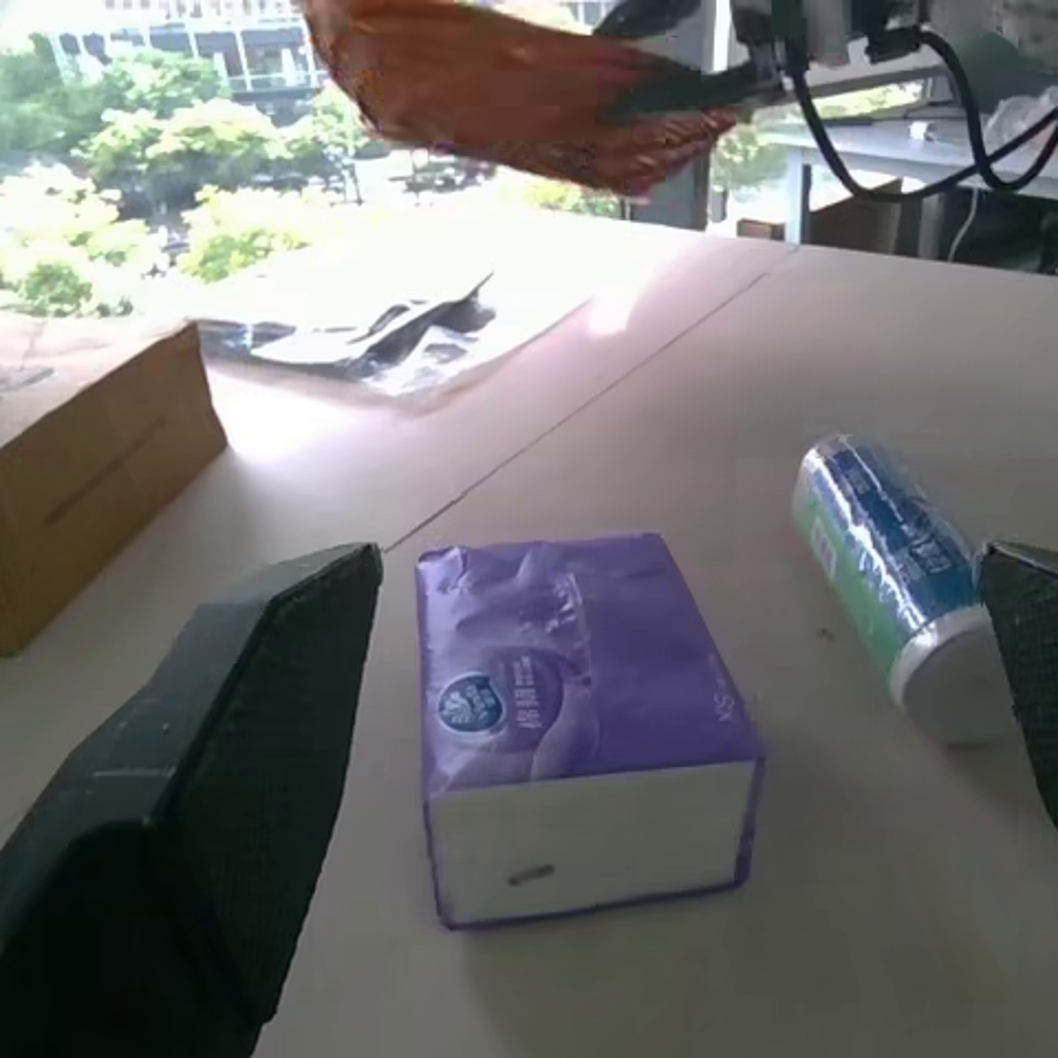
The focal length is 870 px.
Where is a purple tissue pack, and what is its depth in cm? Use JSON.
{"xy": [591, 748], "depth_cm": 21.1}
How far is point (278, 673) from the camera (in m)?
0.071
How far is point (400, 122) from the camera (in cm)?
39.5
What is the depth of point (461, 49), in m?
0.375
